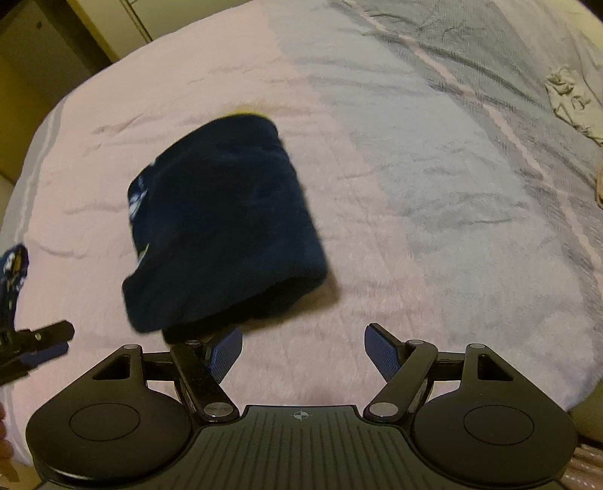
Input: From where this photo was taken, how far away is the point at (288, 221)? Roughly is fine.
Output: 28 centimetres.
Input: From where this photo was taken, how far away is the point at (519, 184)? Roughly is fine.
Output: 29 centimetres.
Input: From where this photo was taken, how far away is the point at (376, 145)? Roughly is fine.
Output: 37 centimetres.
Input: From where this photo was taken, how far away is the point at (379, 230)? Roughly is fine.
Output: 32 centimetres.
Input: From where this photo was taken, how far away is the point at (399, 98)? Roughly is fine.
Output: 40 centimetres.
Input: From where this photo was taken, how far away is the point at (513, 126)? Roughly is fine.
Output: 33 centimetres.
